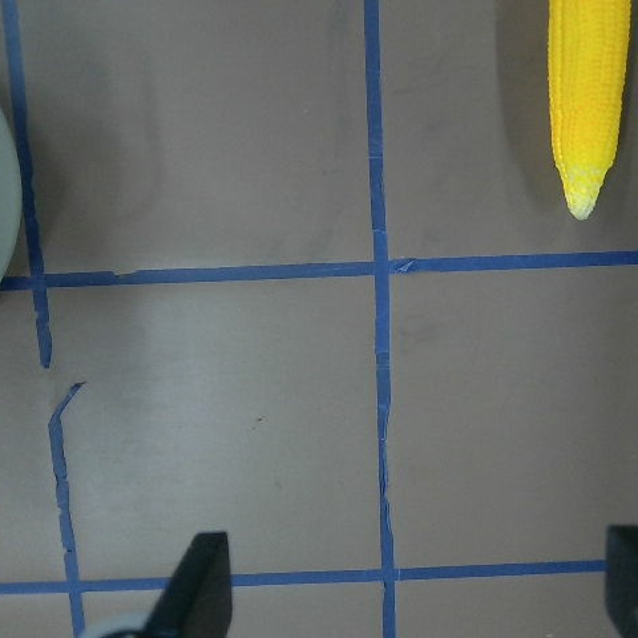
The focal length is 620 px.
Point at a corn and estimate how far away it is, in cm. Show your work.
Position in the image: (588, 29)
Edge pixels: (550, 108), (621, 110)
Apparent span = sqrt((621 - 550)**2 + (110 - 108)**2) = 71 px
Physical span ~ 4.3 cm
Depth = focal length * physical span / apparent span = 620 * 4.3 / 71 = 37.5 cm
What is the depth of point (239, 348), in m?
0.446
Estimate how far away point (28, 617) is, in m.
0.479
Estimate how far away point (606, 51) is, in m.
0.373
